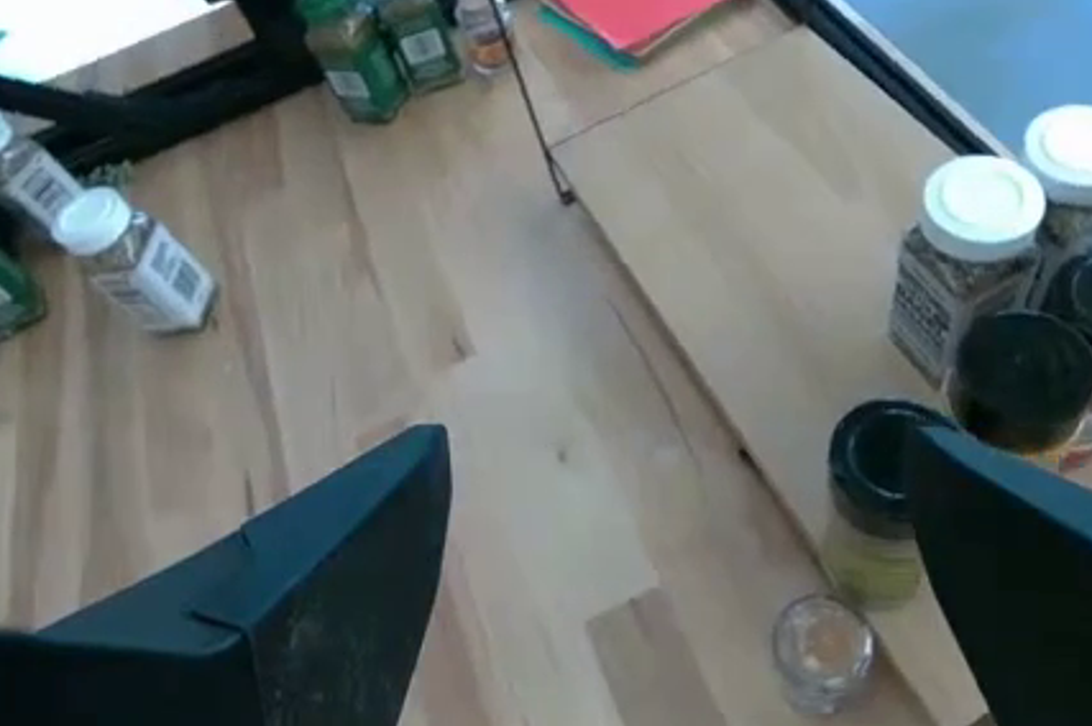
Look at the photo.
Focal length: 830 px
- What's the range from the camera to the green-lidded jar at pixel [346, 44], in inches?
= 23.7
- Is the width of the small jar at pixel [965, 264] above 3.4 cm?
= Yes
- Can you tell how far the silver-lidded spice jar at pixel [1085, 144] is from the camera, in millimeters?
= 326
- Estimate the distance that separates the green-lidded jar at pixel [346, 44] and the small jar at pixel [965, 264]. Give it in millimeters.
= 466
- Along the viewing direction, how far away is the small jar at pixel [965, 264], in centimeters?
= 32.6
